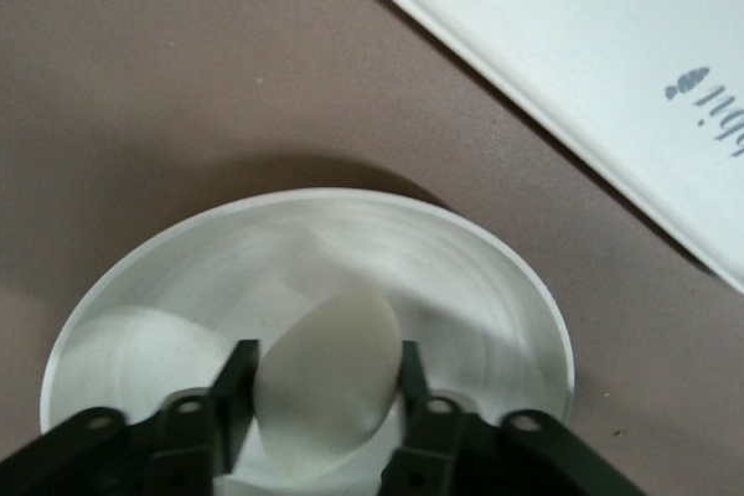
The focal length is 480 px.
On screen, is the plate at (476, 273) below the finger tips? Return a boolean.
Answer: False.
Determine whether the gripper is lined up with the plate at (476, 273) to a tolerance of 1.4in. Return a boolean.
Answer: False
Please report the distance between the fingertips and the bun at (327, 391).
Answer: 3.0cm.
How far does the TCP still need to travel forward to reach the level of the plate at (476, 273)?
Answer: 1.1cm.
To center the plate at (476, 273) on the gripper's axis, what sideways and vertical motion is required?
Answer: Right by 5.4cm, up by 3.6cm.
